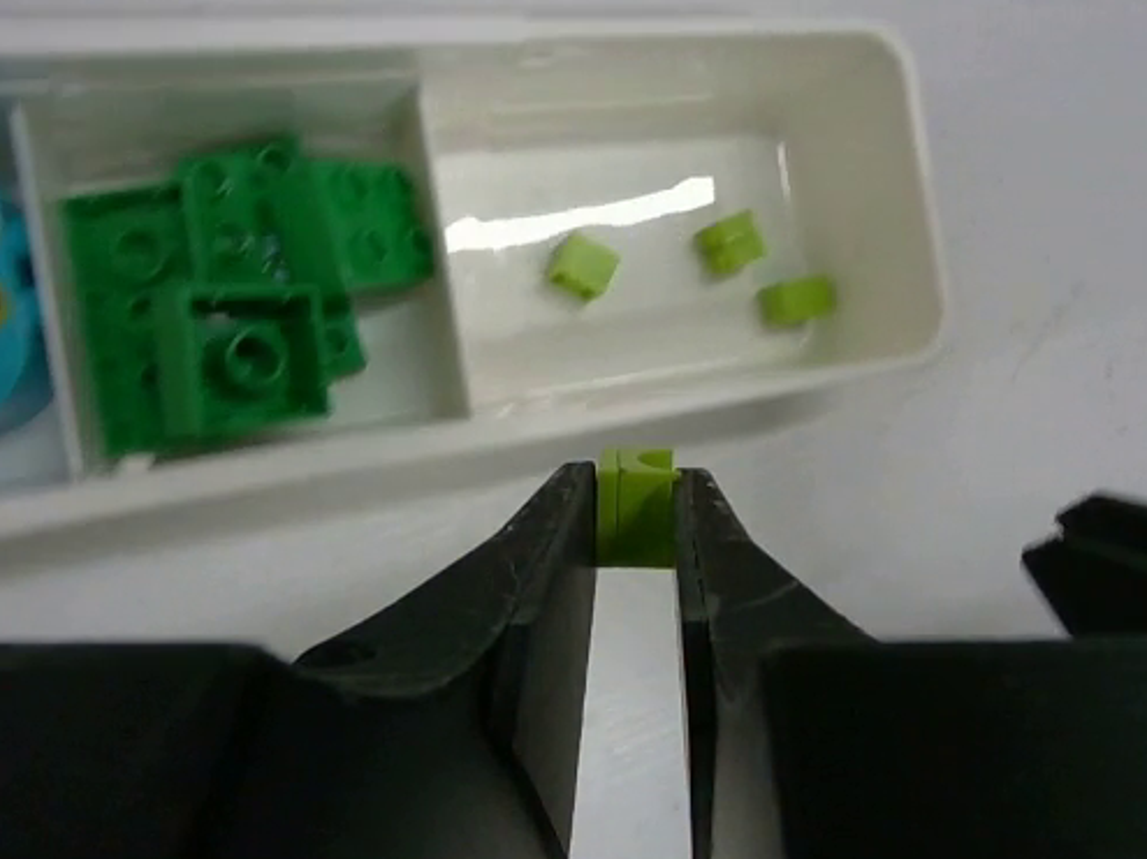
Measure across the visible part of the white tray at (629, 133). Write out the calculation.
Real size ≈ 22.1 cm
Edges: (41, 284), (944, 278)
Apparent size = √((944 - 41)² + (284 - 278)²) = 903 px
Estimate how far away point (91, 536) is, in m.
0.23
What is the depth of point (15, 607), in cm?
22.1
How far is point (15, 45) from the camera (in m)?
0.17
